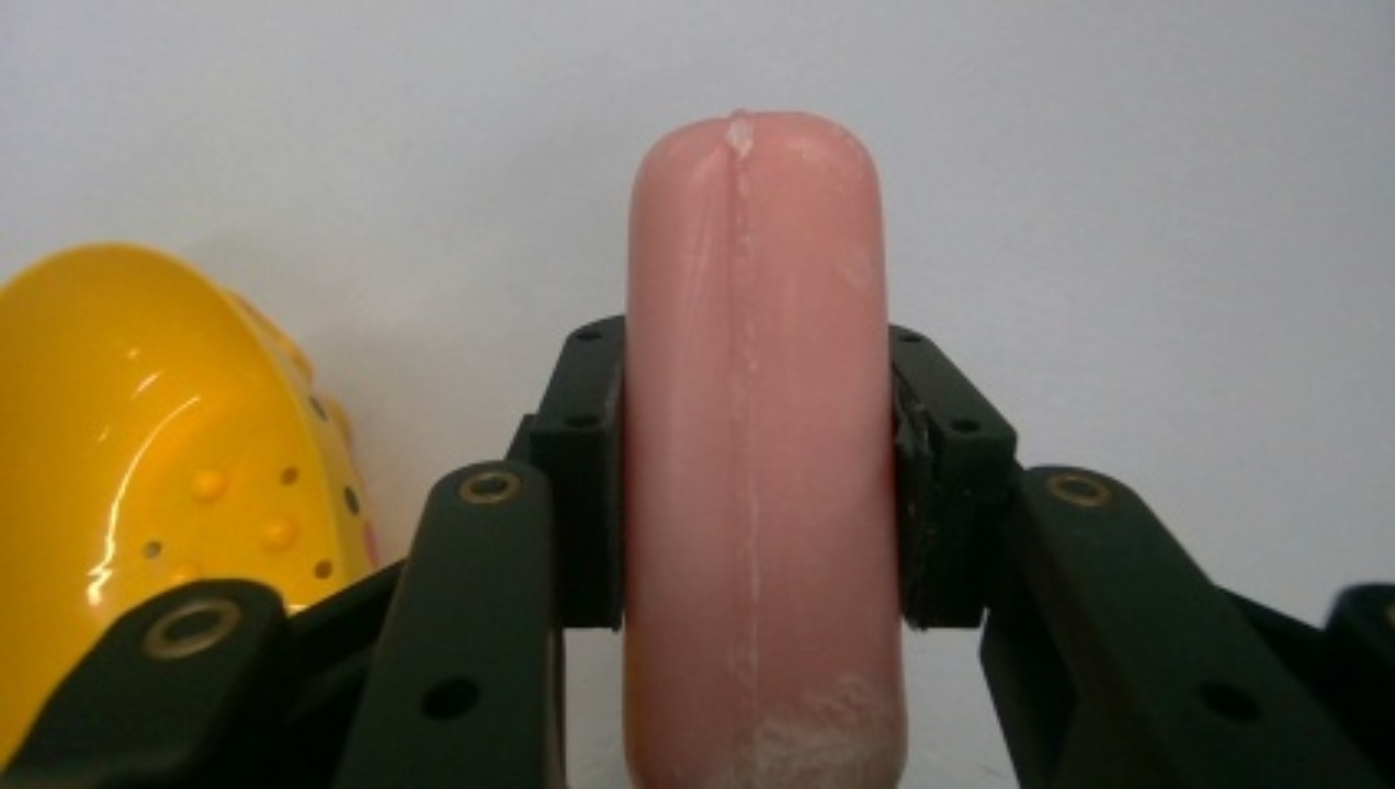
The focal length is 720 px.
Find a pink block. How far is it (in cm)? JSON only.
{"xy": [761, 616], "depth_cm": 7.3}
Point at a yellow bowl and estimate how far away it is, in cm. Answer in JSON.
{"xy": [182, 481], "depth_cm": 15.8}
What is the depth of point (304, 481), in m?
0.159
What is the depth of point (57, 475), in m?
0.147
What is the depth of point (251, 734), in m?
0.053
